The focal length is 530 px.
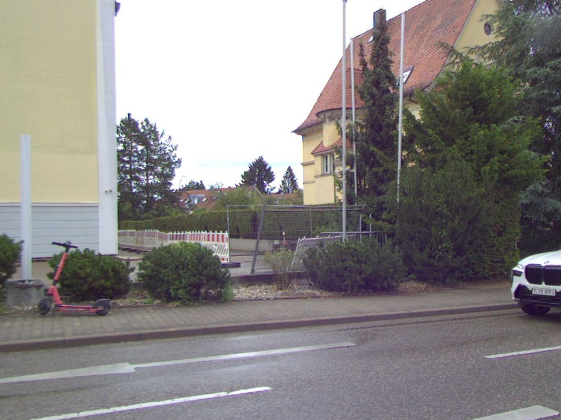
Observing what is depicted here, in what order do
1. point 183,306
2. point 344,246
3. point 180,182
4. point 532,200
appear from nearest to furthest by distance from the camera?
point 183,306
point 344,246
point 532,200
point 180,182

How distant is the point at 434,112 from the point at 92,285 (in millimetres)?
9770

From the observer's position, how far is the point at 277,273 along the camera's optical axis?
12.0 meters

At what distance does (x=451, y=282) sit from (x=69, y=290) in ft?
29.5

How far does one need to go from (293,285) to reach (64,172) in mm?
12564

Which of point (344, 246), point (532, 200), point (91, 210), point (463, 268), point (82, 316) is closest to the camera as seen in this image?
point (82, 316)

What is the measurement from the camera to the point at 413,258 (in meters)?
12.9

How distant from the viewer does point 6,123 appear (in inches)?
794

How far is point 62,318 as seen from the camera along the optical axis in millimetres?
8655

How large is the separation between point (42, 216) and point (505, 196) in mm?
16601

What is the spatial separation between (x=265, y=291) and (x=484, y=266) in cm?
613

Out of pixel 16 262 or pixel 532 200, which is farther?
pixel 532 200

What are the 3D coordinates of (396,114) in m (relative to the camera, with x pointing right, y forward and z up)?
(3.22, 14.37, 2.53)

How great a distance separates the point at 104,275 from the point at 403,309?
5.62 meters

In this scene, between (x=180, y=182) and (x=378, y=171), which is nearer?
(x=378, y=171)

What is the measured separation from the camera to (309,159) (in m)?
40.3

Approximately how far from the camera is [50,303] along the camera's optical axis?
354 inches

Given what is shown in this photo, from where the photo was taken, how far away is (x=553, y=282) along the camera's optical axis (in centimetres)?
941

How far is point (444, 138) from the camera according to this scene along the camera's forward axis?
14.6 meters

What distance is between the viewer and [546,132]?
22798 millimetres

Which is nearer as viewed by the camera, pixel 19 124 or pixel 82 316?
pixel 82 316

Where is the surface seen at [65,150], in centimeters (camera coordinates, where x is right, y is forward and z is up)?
(-837, 2105, 225)

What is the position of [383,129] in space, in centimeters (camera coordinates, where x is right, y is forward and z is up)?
(320, 1616, 240)
